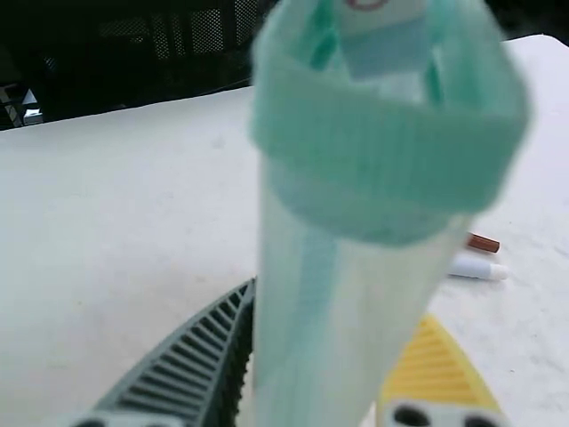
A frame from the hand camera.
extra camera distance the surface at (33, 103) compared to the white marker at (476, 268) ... 37.0 centimetres
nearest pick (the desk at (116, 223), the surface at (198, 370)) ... the surface at (198, 370)
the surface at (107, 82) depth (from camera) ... 57.4 centimetres
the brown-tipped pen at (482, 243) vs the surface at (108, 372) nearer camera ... the surface at (108, 372)
